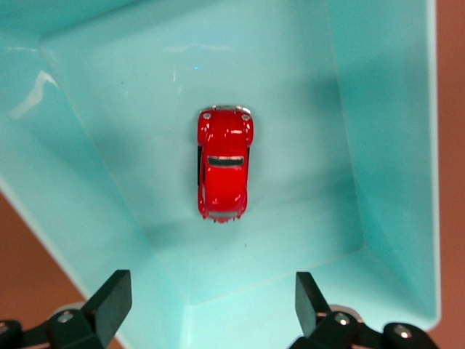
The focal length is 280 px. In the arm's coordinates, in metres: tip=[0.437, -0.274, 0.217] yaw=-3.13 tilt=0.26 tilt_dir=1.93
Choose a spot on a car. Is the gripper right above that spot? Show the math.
Car: at (225, 126)
Spot straight below the gripper: (212, 218)
Error right in the picture ≈ 0.014 m
Error up in the picture ≈ 0.074 m
Picture right, in the arm's axes = (cos(yaw), sin(yaw)) = (cos(-3.13), sin(-3.13)) = (-1.000, -0.012)
Picture up, in the arm's axes = (-sin(yaw), cos(yaw)) = (0.012, -1.000)
Move = error right × picture right + error up × picture up = 0.014 × (-1.000, -0.012) + 0.074 × (0.012, -1.000) = (-0.013, -0.074) m
New position = tip + move = (0.437, -0.274) + (-0.013, -0.074) = (0.424, -0.348) m
Distance to move = √((-0.013)² + (-0.074)²) = 0.075 m
Lined up (within 0.02 m)? 0.075 ≥ 0.02, so no
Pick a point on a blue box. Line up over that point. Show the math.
Blue box: at (314, 78)
Spot straight below the gripper: (212, 218)
Error right in the picture ≈ 0.087 m
Error up in the picture ≈ 0.107 m
Picture right, in the arm's axes = (cos(yaw), sin(yaw)) = (cos(-3.13), sin(-3.13)) = (-1.000, -0.012)
Picture up, in the arm's axes = (-sin(yaw), cos(yaw)) = (0.012, -1.000)
Move = error right × picture right + error up × picture up = 0.087 × (-1.000, -0.012) + 0.107 × (0.012, -1.000) = (-0.086, -0.108) m
New position = tip + move = (0.437, -0.274) + (-0.086, -0.108) = (0.351, -0.382) m
Distance to move = √((-0.086)² + (-0.108)²) = 0.138 m
Lined up before the move (within 0.02 m)? 0.138 ≥ 0.02, so no
